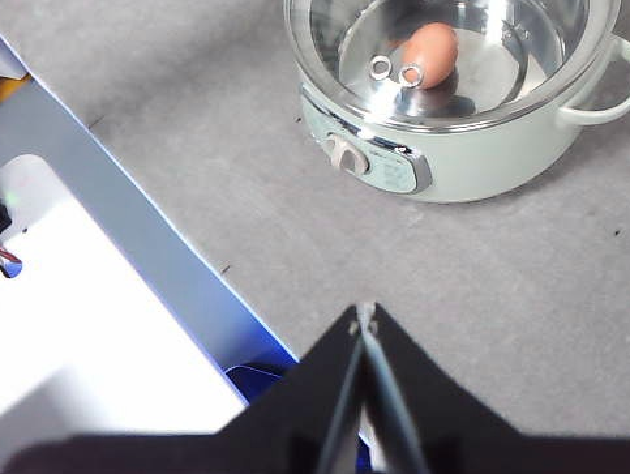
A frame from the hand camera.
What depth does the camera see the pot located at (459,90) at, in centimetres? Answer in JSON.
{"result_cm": 49.0}

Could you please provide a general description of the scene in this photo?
A pale green electric pot containing a brown egg rests on a grey surface. A bright white area with a bluish border occupies the left side of the view. The dark jaws of a gripper extend into the frame from the bottom.

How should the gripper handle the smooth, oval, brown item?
Gently, with minimal gripping force.

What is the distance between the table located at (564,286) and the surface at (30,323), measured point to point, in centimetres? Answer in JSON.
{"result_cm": 45.4}

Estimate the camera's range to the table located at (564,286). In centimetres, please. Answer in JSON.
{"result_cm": 45.3}

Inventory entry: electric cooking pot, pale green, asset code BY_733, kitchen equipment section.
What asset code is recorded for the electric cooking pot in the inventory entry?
The recorded asset code is BY_733.

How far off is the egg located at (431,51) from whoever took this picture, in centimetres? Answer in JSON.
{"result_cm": 44.5}

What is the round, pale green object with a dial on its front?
It is an electric cooking pot.

